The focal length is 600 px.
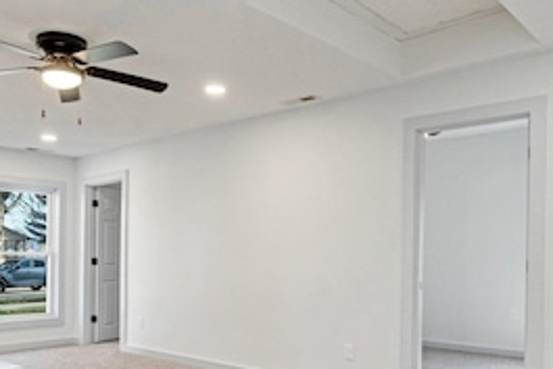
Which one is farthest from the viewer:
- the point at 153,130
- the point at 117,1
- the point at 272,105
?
the point at 153,130

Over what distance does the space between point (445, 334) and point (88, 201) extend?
16.3ft

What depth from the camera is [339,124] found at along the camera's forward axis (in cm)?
524

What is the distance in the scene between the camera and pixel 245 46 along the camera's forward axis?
3980 millimetres

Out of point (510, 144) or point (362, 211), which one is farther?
point (510, 144)

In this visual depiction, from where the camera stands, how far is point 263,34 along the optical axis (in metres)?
3.78

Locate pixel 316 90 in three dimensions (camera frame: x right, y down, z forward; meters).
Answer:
(0.31, -0.72, 4.98)

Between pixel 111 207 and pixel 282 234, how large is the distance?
348cm

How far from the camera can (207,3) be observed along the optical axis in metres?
3.34

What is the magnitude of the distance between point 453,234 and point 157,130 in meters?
4.01

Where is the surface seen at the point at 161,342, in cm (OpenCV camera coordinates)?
(-129, 179, 654)

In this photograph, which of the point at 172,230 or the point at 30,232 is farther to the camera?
the point at 30,232

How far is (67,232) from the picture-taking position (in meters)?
7.82

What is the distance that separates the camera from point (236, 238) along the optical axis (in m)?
5.94

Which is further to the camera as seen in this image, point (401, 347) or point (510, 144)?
point (510, 144)

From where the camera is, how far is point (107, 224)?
808 cm

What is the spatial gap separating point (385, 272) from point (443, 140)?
3751 millimetres

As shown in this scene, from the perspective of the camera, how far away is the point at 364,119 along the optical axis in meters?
5.06

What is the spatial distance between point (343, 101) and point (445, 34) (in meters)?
1.07

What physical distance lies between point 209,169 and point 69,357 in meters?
2.66

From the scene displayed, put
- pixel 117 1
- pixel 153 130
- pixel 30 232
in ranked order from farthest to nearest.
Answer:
1. pixel 30 232
2. pixel 153 130
3. pixel 117 1

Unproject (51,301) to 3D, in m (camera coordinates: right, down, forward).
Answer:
(-2.96, 1.55, 7.69)

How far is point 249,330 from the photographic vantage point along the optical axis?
5673 millimetres
